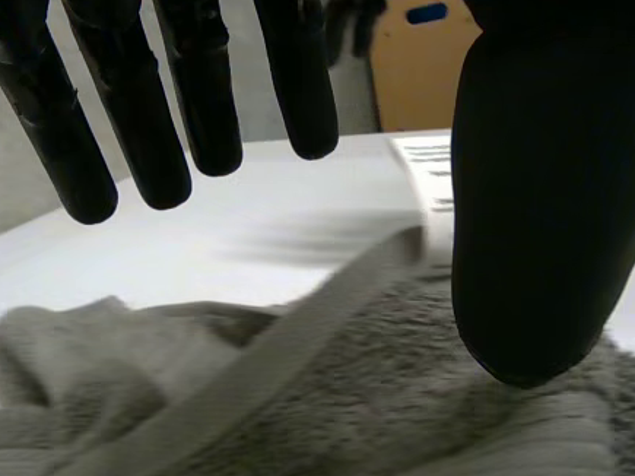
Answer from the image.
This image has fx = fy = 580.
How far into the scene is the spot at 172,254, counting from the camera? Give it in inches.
17.9 inches

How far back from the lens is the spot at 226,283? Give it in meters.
0.375 meters

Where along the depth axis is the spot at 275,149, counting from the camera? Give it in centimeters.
75.9 centimeters

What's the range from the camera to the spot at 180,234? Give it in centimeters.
50.1 centimeters

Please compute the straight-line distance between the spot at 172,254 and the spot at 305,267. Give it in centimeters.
13.5 centimeters

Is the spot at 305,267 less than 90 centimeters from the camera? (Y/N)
Y

